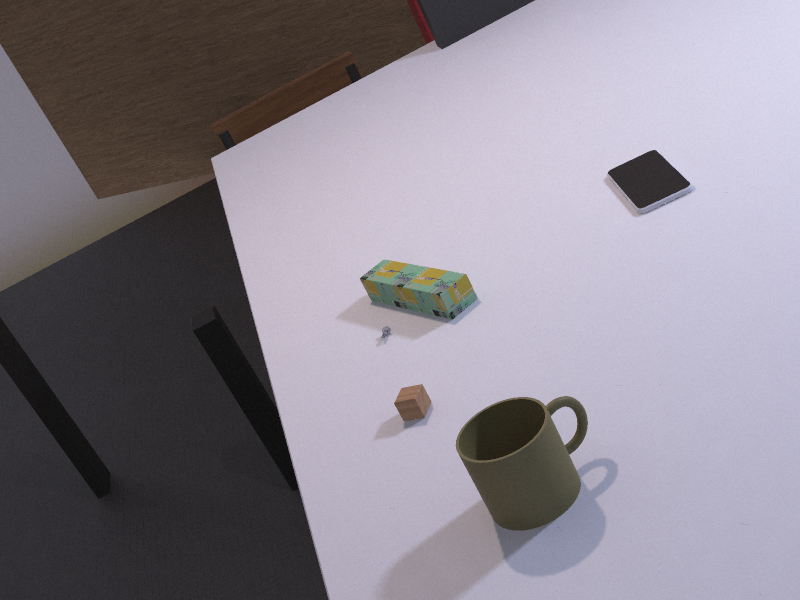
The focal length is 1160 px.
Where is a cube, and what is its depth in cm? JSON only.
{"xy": [413, 402], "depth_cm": 127.8}
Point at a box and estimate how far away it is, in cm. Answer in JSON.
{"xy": [419, 288], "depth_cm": 147.7}
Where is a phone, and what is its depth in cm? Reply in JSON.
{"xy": [649, 181], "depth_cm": 151.9}
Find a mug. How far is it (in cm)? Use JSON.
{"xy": [529, 471], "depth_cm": 102.0}
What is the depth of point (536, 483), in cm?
102.6
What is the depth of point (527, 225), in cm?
158.9
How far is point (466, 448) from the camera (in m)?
1.076
